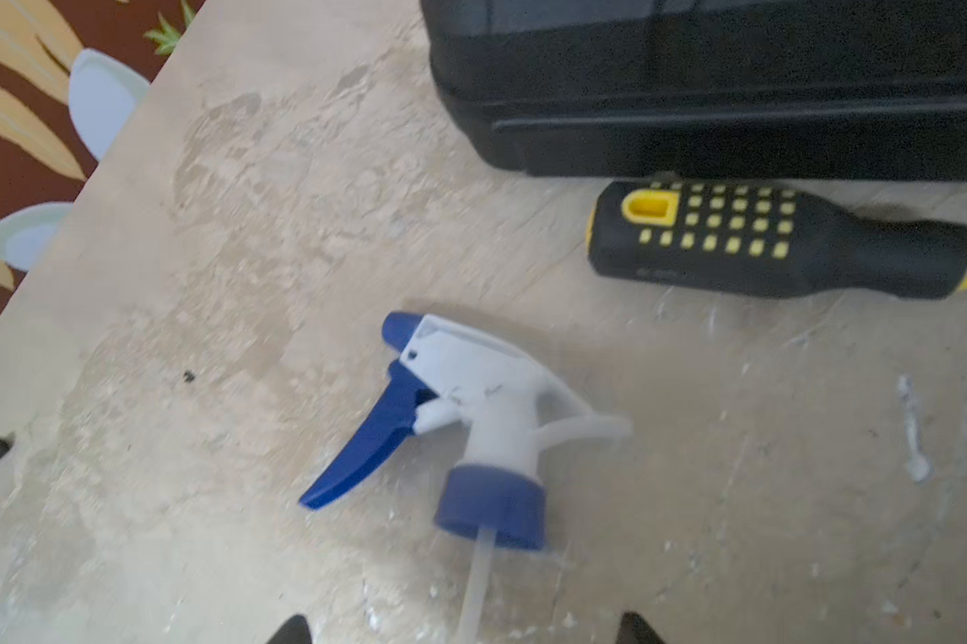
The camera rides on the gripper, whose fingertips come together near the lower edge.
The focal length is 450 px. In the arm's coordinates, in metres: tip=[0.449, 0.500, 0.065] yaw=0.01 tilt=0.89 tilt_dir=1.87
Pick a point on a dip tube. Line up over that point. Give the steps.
Dip tube: at (470, 610)
Where the gripper would land: (512, 622)
Error right in the image ≈ -0.013 m
Error up in the image ≈ 0.003 m
Image right, in the arm's axes = (cos(yaw), sin(yaw)) = (cos(0.01), sin(0.01)) = (1.000, 0.010)
Image up, in the arm's axes = (-sin(yaw), cos(yaw)) = (-0.010, 1.000)
Move = error right * image right + error up * image up = -0.013 * (1.000, 0.010) + 0.003 * (-0.010, 1.000) = (-0.013, 0.003) m
Goal = tip + move = (0.449, 0.500) + (-0.013, 0.003) = (0.436, 0.503) m
Distance to move = sqrt((-0.013)^2 + 0.003^2) = 0.013 m
Already lined up (within 0.02 m)? 0.013 < 0.02, so yes
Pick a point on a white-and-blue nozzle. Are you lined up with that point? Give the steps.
White-and-blue nozzle: at (480, 398)
Where the gripper would land: (512, 622)
Error right in the image ≈ -0.003 m
Error up in the image ≈ 0.061 m
Image right, in the arm's axes = (cos(yaw), sin(yaw)) = (cos(0.01), sin(0.01)) = (1.000, 0.010)
Image up, in the arm's axes = (-sin(yaw), cos(yaw)) = (-0.010, 1.000)
Move = error right * image right + error up * image up = -0.003 * (1.000, 0.010) + 0.061 * (-0.010, 1.000) = (-0.004, 0.061) m
Goal = tip + move = (0.449, 0.500) + (-0.004, 0.061) = (0.445, 0.561) m
Distance to move = sqrt((-0.004)^2 + 0.061^2) = 0.061 m
Lined up (within 0.02 m)? 0.061 >= 0.02, so no
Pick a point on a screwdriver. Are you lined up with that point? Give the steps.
Screwdriver: at (780, 236)
Where the gripper would land: (512, 622)
Error right in the image ≈ 0.081 m
Error up in the image ≈ 0.090 m
Image right, in the arm's axes = (cos(yaw), sin(yaw)) = (cos(0.01), sin(0.01)) = (1.000, 0.010)
Image up, in the arm's axes = (-sin(yaw), cos(yaw)) = (-0.010, 1.000)
Move = error right * image right + error up * image up = 0.081 * (1.000, 0.010) + 0.090 * (-0.010, 1.000) = (0.080, 0.091) m
Goal = tip + move = (0.449, 0.500) + (0.080, 0.091) = (0.529, 0.591) m
Distance to move = sqrt(0.080^2 + 0.091^2) = 0.121 m
Lined up (within 0.02 m)? 0.121 >= 0.02, so no
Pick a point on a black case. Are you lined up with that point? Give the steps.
Black case: at (759, 71)
Where the gripper would land: (512, 622)
Error right in the image ≈ 0.077 m
Error up in the image ≈ 0.118 m
Image right, in the arm's axes = (cos(yaw), sin(yaw)) = (cos(0.01), sin(0.01)) = (1.000, 0.010)
Image up, in the arm's axes = (-sin(yaw), cos(yaw)) = (-0.010, 1.000)
Move = error right * image right + error up * image up = 0.077 * (1.000, 0.010) + 0.118 * (-0.010, 1.000) = (0.076, 0.119) m
Goal = tip + move = (0.449, 0.500) + (0.076, 0.119) = (0.525, 0.619) m
Distance to move = sqrt(0.076^2 + 0.119^2) = 0.141 m
Lined up (within 0.02 m)? 0.141 >= 0.02, so no
